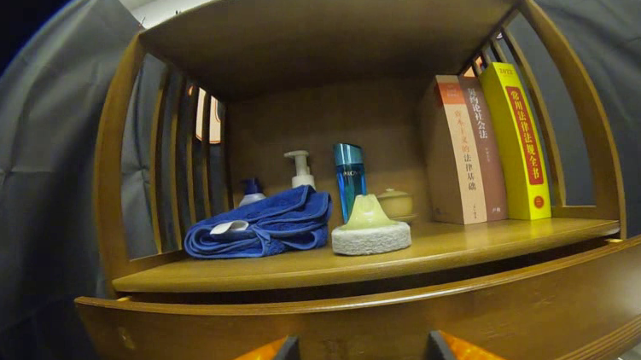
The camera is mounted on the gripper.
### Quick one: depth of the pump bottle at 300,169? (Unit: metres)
I'd estimate 0.603 m.

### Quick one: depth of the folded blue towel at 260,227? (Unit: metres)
I'd estimate 0.351 m.

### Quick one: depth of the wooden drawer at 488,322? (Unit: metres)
I'd estimate 0.128 m.

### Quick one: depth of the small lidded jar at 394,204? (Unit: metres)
I'd estimate 0.502 m.

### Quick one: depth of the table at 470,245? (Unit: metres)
I'd estimate 0.219 m.

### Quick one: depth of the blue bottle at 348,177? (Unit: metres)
I'd estimate 0.557 m.

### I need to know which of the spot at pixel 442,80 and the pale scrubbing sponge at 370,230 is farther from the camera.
The spot at pixel 442,80 is the more distant one.

